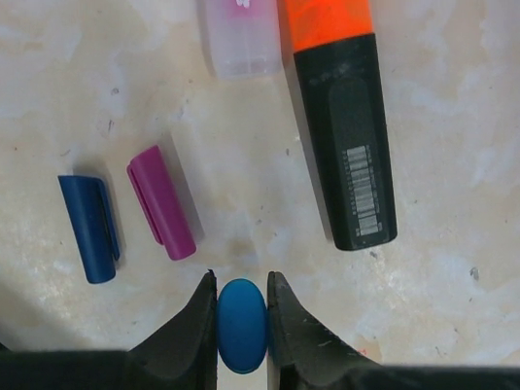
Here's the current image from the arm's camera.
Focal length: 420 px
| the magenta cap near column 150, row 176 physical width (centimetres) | 1.3 |
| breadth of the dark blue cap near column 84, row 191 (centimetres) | 1.4 |
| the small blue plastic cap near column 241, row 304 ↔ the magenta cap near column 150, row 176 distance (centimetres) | 6.0 |
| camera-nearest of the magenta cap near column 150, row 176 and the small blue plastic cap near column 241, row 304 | small blue plastic cap |
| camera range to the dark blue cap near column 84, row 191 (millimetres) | 149 |
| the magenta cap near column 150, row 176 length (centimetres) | 4.1 |
